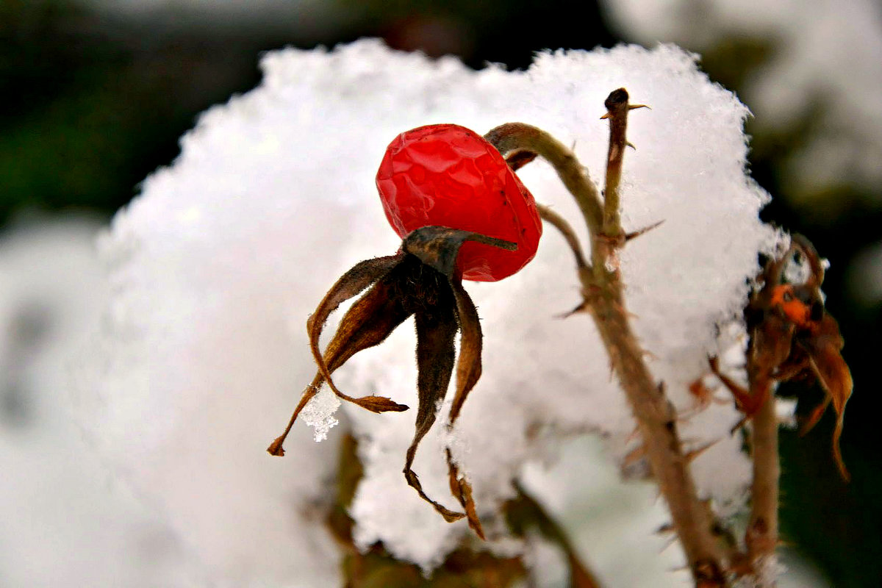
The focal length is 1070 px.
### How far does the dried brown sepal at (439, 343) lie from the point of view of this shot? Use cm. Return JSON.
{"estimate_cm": 11.9}

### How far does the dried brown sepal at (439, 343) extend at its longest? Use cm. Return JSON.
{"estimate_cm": 3.2}

